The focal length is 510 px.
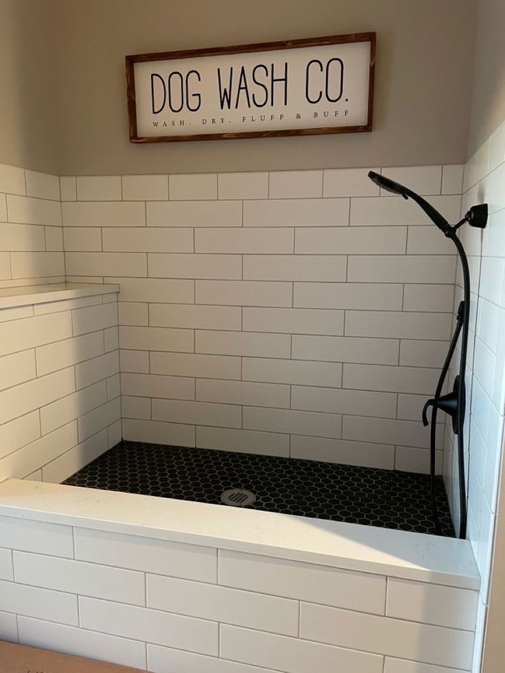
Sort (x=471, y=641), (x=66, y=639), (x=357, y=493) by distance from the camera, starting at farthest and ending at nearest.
(x=357, y=493)
(x=66, y=639)
(x=471, y=641)

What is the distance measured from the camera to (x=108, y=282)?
6.20 feet

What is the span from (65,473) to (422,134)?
155cm

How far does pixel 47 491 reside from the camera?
50.8 inches

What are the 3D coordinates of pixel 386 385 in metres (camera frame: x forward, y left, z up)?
(1.70, -0.45, -0.16)

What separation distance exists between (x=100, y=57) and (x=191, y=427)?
4.43 feet

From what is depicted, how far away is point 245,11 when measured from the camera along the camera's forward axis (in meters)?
1.63

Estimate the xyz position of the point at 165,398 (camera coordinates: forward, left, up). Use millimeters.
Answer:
(1908, 326, -232)

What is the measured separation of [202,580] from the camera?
43.6 inches

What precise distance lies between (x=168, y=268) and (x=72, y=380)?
1.67ft

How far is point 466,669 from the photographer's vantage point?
3.28 ft

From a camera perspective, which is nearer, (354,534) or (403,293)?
(354,534)

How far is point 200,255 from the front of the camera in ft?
5.88

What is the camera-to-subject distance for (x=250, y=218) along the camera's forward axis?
1.73m

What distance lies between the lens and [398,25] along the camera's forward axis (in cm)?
152

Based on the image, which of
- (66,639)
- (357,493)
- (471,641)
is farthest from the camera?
(357,493)

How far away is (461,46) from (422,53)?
0.11 metres

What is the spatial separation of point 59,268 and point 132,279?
284 millimetres

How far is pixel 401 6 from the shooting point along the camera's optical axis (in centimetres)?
151

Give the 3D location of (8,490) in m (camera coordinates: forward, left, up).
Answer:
(1.31, 0.63, -0.40)

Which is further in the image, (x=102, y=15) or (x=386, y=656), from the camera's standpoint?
(x=102, y=15)

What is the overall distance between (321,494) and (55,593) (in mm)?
769

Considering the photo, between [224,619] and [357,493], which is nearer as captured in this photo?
[224,619]
